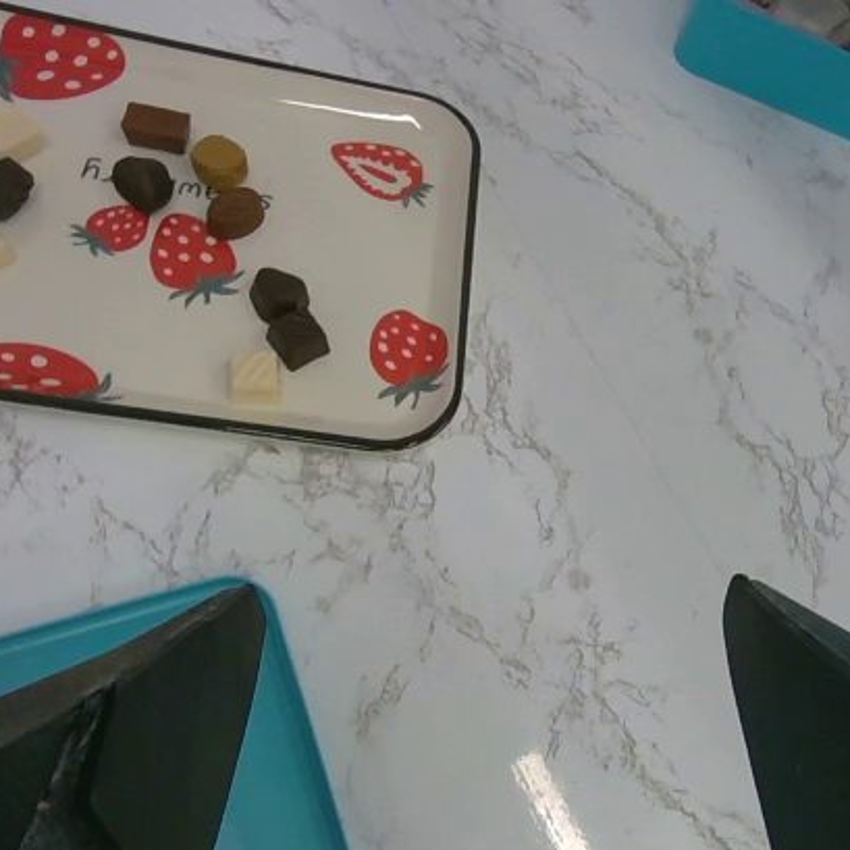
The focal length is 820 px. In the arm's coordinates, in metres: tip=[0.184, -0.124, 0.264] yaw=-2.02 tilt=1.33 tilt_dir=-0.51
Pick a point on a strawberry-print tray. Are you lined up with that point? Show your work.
Strawberry-print tray: at (119, 312)
Spot straight below the gripper: (380, 777)
Error right in the image ≈ -0.155 m
Error up in the image ≈ 0.233 m
Image right, in the arm's axes = (cos(yaw), sin(yaw)) = (cos(-2.02), sin(-2.02)) = (-0.434, -0.901)
Image up, in the arm's axes = (-sin(yaw), cos(yaw)) = (0.901, -0.434)
Move = error right × image right + error up × image up = -0.155 × (-0.434, -0.901) + 0.233 × (0.901, -0.434) = (0.277, 0.039) m
New position = tip + move = (0.184, -0.124) + (0.277, 0.039) = (0.461, -0.085) m
Length of the move = √(0.277² + 0.039²) = 0.280 m
Lined up (within 0.02 m)? 0.280 ≥ 0.02, so no
